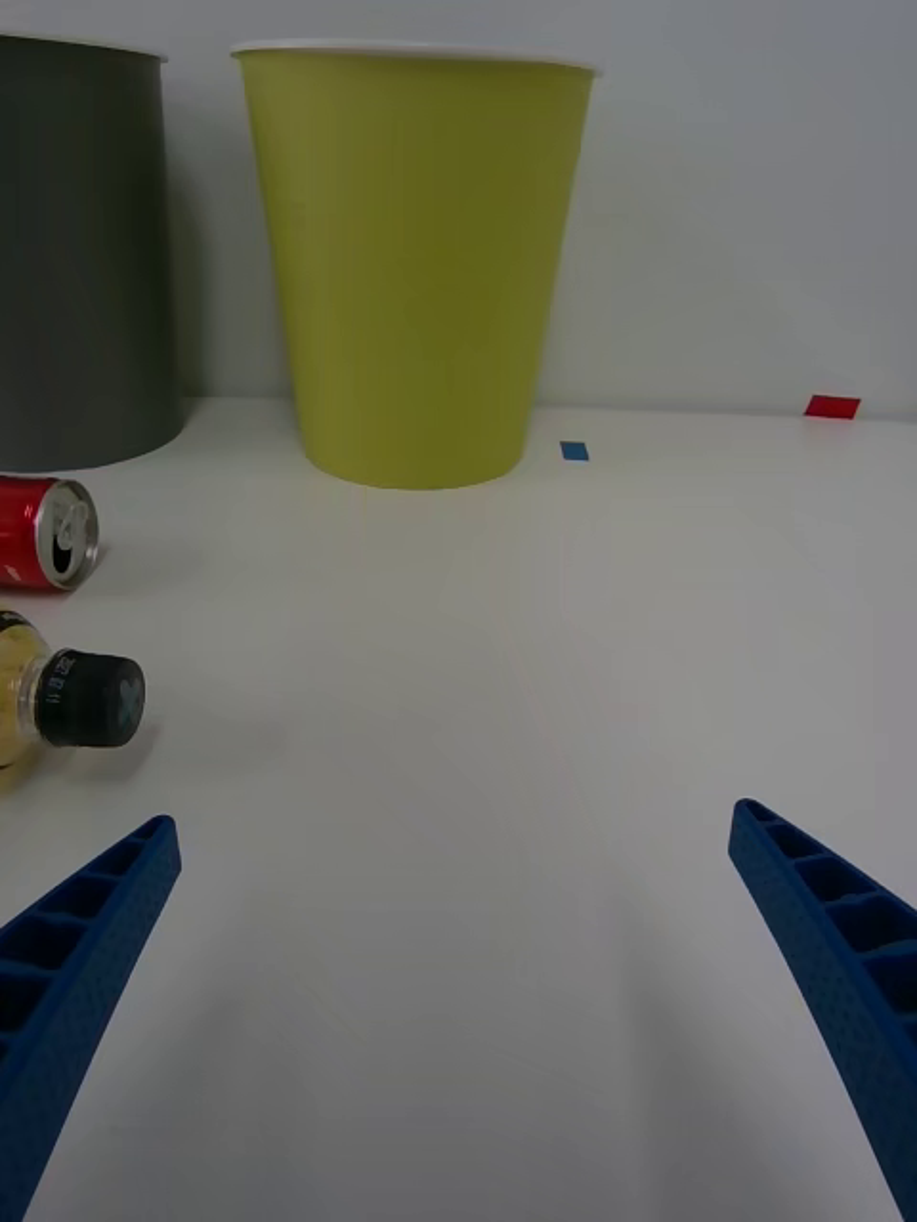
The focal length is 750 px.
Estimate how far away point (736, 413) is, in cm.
65.0
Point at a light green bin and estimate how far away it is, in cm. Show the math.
Position in the image: (409, 268)
Edge pixels: (397, 487), (413, 50)
Apparent span = sqrt((413 - 397)**2 + (487 - 50)**2) = 437 px
Physical span ~ 22.5 cm
Distance = focal length * physical span / apparent span = 750 * 22.5 / 437 = 38.6 cm
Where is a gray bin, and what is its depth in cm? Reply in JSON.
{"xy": [83, 249], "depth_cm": 42.6}
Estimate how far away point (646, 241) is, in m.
0.578
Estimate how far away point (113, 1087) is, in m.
0.178
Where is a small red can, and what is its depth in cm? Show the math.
Position in the image: (44, 533)
Edge pixels: (49, 480), (49, 592)
Apparent span = 592 - 480 = 112 px
Physical span ~ 5.3 cm
Distance = focal length * physical span / apparent span = 750 * 5.3 / 112 = 35.5 cm
